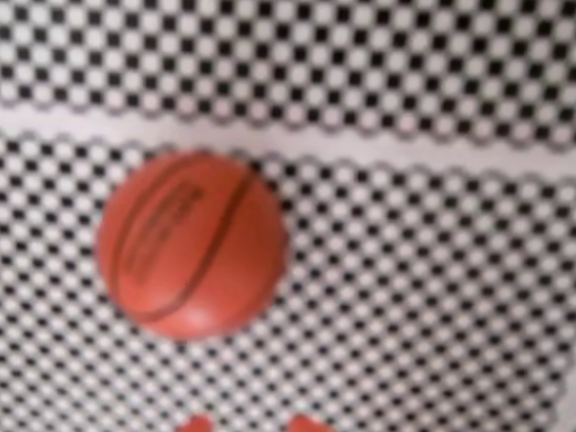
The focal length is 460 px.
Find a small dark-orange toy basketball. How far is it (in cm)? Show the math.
Pixel: (193, 233)
Opposite edges: (97, 245), (285, 245)
Size in the image = 285 - 97 = 188 px
Physical size: about 5.6 cm
Distance from the camera = focal length * physical size / size in the image = 460 * 5.6 / 188 = 13.7 cm
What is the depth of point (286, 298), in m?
0.194
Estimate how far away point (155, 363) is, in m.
0.204
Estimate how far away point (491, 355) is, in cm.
19.8
